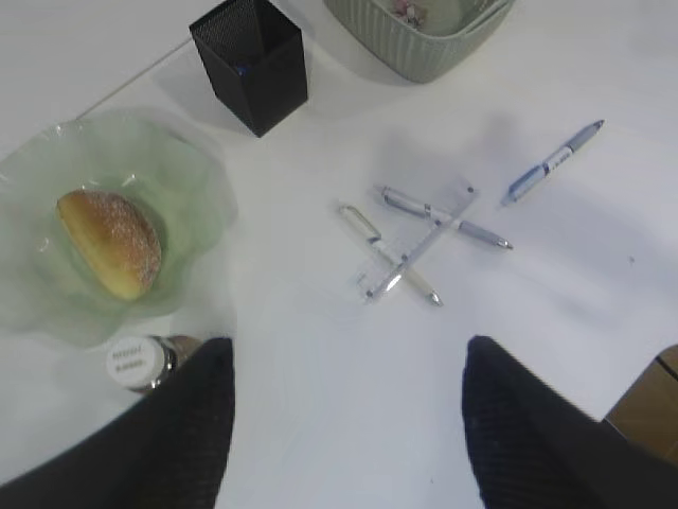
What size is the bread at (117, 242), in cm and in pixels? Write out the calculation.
True span ≈ 10.4 cm
Edges: (80, 190), (149, 287)
Span in the image = √((149 - 80)² + (287 - 190)²) = 119 px
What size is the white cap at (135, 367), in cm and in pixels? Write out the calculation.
True span ≈ 3.0 cm
Edges: (135, 337), (135, 388)
Span in the image = 388 - 337 = 51 px
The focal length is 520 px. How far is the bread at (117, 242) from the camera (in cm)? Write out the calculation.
Depth = focal length · true span / span in the image = 520 · 10.4 / 119 = 45.4 cm
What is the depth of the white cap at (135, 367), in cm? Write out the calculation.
Depth = focal length · true span / span in the image = 520 · 3.0 / 51 = 30.6 cm
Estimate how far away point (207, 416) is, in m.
0.098
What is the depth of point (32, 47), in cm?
58.3
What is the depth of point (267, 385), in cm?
46.9
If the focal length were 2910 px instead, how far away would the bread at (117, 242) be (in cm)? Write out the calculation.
Depth = focal length · true span / span in the image = 2910 · 10.4 / 119 = 254.3 cm
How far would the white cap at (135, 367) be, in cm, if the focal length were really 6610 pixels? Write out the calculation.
Depth = focal length · true span / span in the image = 6610 · 3.0 / 51 = 388.8 cm
